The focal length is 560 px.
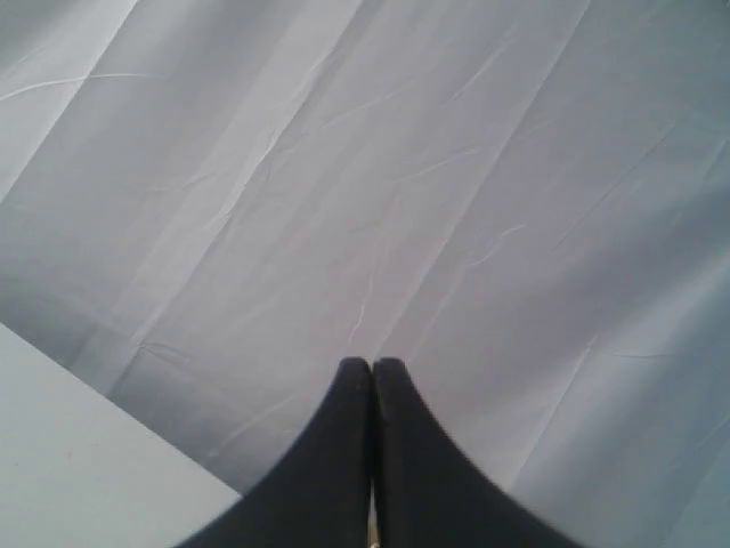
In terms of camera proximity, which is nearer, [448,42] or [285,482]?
[285,482]

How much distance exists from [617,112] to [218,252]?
0.563 m

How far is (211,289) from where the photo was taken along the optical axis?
2.457 ft

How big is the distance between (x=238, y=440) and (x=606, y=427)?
18.60 inches

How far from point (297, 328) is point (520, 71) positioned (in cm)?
45.5

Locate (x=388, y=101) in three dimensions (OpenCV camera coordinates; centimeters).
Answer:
(3.3, -19.7, 75.2)

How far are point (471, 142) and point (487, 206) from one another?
8.8cm

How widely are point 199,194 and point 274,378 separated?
0.867 feet

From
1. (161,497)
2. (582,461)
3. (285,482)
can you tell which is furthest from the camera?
(582,461)

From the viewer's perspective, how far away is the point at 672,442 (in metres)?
0.711

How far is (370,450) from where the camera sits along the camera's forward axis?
0.094m

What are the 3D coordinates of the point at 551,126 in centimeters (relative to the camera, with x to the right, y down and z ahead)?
(25.1, -16.3, 75.3)

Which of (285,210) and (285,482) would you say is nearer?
(285,482)

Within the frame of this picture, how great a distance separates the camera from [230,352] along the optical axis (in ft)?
2.464

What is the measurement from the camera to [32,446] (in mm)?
520

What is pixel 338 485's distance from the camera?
72 millimetres

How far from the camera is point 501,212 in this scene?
2.449 ft

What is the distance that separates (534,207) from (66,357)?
645 mm

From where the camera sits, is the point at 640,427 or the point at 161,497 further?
the point at 640,427

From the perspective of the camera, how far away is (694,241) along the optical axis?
74.4cm

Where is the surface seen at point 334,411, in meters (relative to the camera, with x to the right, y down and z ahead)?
(-0.005, 0.027, 0.092)

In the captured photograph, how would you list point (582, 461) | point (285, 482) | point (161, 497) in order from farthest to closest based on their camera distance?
point (582, 461)
point (161, 497)
point (285, 482)

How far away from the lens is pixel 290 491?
0.070 metres
